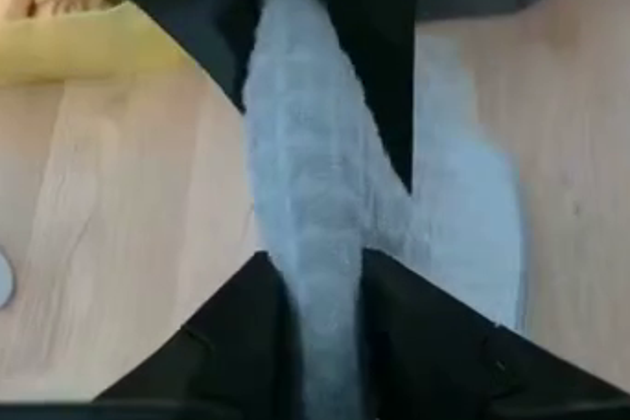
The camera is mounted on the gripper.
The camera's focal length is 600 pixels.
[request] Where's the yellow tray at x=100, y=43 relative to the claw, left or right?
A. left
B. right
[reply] A
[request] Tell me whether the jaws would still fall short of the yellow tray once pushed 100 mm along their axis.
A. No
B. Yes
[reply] B
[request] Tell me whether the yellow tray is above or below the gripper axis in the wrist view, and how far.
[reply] 9 mm up
